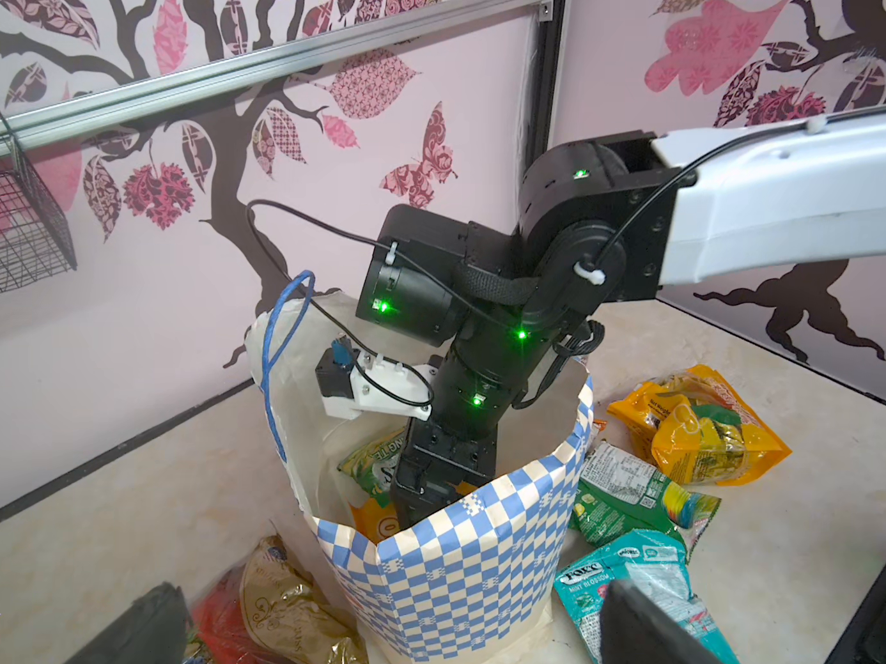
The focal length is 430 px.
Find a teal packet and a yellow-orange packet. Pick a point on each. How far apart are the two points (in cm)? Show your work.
Teal packet: at (645, 557), depth ≈ 43.6 cm
Yellow-orange packet: at (693, 424), depth ≈ 48.4 cm
Difference across the image ≈ 14.6 cm
Depth difference = 48.4 − 43.6 = 4.8 cm
Total distance = √(difference across the image² + depth difference²) = √(14.6² + 4.8²) = 15.4 cm
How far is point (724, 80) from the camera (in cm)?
62.6
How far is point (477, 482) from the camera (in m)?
0.31
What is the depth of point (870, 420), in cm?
55.9
